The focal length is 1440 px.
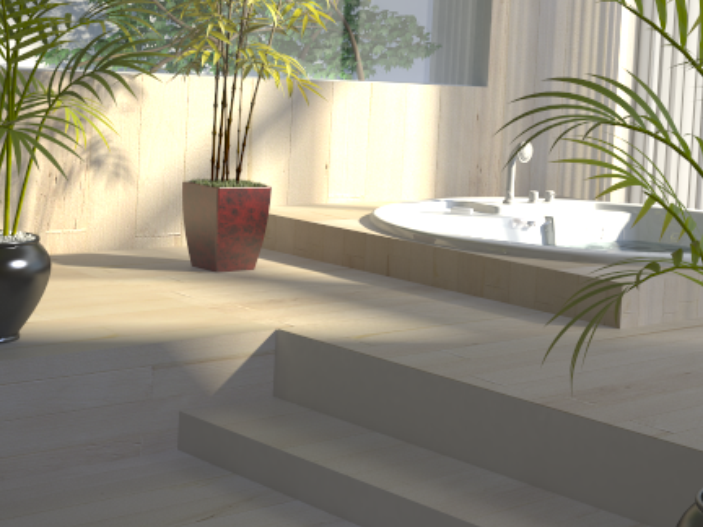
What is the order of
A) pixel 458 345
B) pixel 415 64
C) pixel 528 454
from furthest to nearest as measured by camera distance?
pixel 415 64 > pixel 458 345 > pixel 528 454

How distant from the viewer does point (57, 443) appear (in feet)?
11.1

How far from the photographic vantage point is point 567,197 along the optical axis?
20.3ft

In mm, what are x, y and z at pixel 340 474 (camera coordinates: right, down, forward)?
(-17, 437, 3094)

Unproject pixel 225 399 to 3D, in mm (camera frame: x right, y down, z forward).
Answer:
(-302, 328, 3647)

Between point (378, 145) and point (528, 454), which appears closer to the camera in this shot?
point (528, 454)

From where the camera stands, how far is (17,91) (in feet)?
11.6

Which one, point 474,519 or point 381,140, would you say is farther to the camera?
point 381,140

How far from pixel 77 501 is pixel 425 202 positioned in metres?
2.50

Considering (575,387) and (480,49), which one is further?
(480,49)

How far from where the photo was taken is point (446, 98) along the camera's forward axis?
581 cm

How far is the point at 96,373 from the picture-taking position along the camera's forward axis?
3.41m

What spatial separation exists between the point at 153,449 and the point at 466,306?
1.03m

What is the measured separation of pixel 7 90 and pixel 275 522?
1.15 m

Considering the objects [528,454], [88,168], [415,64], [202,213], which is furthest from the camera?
[415,64]

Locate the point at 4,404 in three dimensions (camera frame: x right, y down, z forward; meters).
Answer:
(-0.74, 0.30, 3.28)

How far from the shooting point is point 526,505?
2909mm

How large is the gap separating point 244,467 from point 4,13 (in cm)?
114

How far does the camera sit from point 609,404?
119 inches

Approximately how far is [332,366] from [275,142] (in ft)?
6.30

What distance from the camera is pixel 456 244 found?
4406mm

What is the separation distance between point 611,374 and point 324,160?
236 centimetres

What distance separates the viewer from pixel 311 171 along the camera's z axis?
544cm
